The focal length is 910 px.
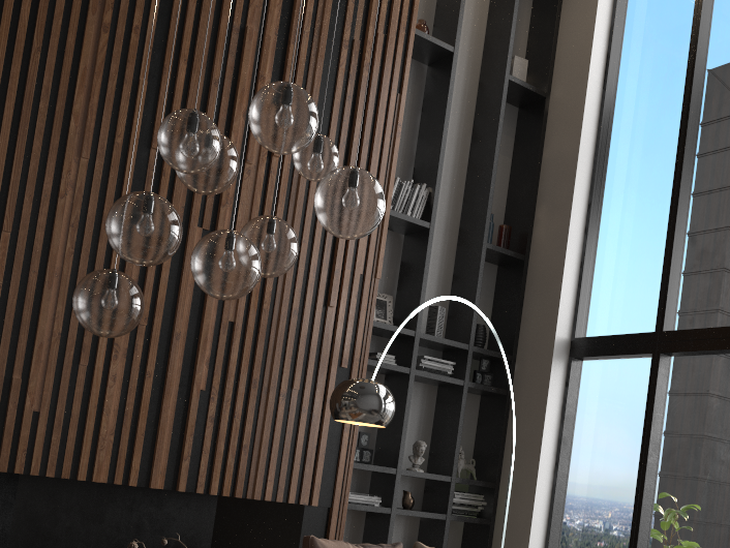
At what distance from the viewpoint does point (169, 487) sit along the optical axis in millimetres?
5423

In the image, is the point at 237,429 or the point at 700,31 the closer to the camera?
the point at 237,429

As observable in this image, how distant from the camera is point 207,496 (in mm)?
6003

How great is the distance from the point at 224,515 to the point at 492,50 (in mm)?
4259

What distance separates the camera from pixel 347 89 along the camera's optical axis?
6.42 metres

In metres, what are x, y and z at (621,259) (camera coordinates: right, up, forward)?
(1.94, 0.11, 6.85)

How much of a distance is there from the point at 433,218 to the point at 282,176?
1.34 meters

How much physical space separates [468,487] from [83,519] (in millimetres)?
3079

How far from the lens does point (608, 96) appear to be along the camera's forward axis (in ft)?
24.1

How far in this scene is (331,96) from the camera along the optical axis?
6361mm

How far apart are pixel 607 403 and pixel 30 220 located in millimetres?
4068

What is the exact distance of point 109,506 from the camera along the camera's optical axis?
18.6 feet

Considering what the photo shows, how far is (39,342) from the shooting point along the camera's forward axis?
5.13 meters

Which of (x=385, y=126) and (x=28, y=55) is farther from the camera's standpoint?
(x=385, y=126)

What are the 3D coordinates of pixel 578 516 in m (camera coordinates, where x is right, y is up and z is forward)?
(1.60, -1.80, 6.52)

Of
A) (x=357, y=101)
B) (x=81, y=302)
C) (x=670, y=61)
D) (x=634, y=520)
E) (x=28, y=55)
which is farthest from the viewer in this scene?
(x=670, y=61)

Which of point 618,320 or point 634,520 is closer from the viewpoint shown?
point 634,520

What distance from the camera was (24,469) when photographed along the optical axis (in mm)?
5017

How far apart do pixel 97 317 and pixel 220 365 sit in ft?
8.43

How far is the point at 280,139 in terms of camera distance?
2.94 m

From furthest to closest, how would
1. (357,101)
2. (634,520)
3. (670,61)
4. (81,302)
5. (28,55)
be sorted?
(670,61) > (357,101) > (634,520) > (28,55) > (81,302)

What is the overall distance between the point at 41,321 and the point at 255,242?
217 cm

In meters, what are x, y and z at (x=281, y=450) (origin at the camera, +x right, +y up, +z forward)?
(-0.55, -1.14, 5.84)
